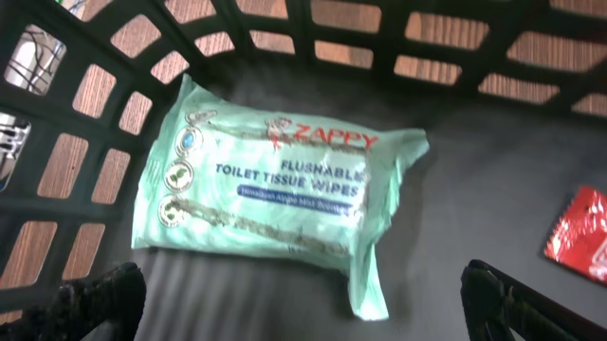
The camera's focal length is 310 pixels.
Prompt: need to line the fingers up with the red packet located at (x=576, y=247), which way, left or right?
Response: right

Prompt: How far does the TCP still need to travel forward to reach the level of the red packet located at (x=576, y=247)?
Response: about 30 mm

